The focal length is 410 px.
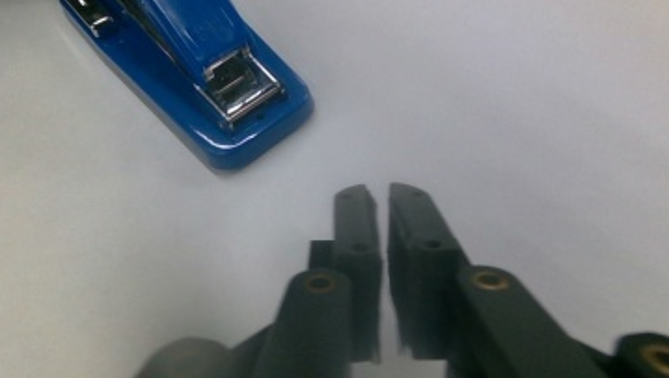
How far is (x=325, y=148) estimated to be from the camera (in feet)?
0.526

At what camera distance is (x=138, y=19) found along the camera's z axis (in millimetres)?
158

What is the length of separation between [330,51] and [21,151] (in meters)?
0.132

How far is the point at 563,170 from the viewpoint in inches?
6.18

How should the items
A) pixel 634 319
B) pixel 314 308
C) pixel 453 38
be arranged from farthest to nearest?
pixel 453 38 > pixel 634 319 > pixel 314 308

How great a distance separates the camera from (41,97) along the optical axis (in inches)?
6.73

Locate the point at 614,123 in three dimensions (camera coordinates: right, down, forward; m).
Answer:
(0.117, -0.027, 0.166)

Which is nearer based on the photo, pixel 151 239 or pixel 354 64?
pixel 151 239

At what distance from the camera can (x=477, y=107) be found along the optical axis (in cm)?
16.9

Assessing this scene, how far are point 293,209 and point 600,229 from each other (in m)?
0.114

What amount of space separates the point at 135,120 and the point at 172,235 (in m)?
0.055

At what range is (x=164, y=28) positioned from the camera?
0.142 meters

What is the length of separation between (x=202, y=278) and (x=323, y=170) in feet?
0.192

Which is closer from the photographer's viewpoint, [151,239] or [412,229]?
[412,229]

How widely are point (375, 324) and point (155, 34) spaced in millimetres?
136

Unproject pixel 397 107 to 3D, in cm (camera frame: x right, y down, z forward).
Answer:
(2.7, -3.4, 16.9)

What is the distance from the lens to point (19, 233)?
14.5 cm

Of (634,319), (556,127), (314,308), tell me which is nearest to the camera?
(314,308)

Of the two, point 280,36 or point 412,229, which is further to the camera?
point 280,36

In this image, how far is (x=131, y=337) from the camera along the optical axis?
13.0 centimetres

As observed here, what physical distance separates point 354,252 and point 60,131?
0.147 metres

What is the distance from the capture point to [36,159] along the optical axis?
15.8cm

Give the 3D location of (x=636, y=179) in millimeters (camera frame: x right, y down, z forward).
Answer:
(118, -4, 155)
